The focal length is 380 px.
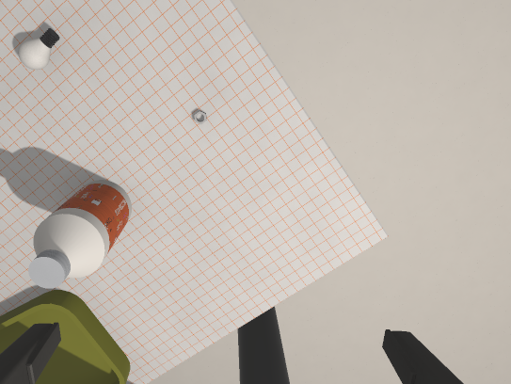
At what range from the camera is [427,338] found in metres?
1.536

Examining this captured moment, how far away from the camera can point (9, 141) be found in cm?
41.9

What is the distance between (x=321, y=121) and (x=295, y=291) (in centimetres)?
82.8

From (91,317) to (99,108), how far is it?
0.900ft

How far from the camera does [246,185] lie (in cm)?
45.7

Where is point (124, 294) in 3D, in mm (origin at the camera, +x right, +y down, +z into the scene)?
(-174, 137, 492)

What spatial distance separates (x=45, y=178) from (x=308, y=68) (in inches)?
36.49

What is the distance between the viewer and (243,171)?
45.1cm

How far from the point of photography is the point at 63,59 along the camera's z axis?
0.398 metres

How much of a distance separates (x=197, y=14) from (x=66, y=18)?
0.447 ft

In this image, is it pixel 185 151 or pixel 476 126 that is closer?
pixel 185 151

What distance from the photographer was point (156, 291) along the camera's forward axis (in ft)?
1.620

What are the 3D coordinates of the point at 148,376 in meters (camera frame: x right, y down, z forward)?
(-0.155, 0.267, 0.537)

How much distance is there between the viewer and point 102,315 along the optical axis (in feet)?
1.641

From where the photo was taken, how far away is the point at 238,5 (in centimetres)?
111.7
